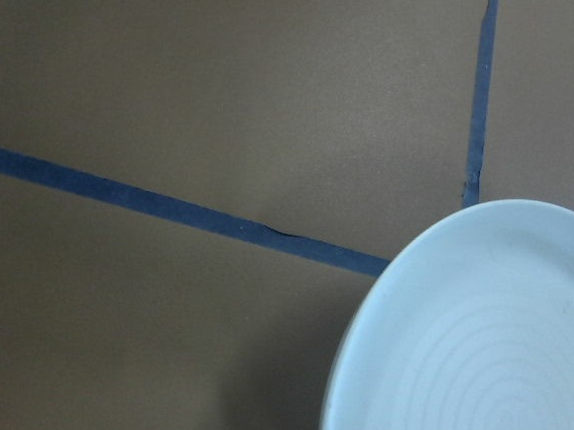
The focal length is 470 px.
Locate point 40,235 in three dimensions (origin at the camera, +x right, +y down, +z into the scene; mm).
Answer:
(-97, 8, 185)

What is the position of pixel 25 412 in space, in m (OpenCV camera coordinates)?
(-0.096, 0.073, 0.172)

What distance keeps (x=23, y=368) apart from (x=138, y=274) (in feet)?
0.173

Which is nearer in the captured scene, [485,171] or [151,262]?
[151,262]

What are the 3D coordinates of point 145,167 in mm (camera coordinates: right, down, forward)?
(-60, -20, 201)

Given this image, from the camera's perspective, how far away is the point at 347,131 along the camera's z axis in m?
0.233

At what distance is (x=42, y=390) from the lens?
17.5cm

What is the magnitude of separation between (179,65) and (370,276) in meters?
0.132

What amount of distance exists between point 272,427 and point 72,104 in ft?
0.523

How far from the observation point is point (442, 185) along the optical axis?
244 millimetres

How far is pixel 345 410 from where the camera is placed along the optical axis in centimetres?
16.2

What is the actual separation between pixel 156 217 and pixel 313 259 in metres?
0.072

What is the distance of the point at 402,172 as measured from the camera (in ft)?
0.781

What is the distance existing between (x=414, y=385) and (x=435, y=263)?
0.152ft

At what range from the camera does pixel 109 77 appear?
0.204 meters

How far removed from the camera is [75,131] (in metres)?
0.195

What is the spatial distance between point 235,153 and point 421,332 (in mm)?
110

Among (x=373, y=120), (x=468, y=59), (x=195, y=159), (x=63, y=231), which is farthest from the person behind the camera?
(x=468, y=59)

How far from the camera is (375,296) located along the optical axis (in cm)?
16.5

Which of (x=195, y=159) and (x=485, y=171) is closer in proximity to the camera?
(x=195, y=159)

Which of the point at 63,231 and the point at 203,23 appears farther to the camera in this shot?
the point at 203,23

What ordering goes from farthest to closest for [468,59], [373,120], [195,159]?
[468,59], [373,120], [195,159]

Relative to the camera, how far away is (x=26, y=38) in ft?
0.645
